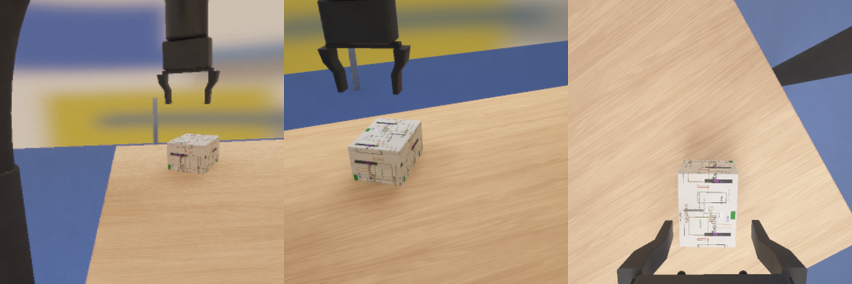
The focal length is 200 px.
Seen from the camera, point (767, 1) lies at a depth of 1060 mm.
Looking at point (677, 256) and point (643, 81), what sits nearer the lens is point (643, 81).
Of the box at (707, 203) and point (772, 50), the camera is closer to the box at (707, 203).
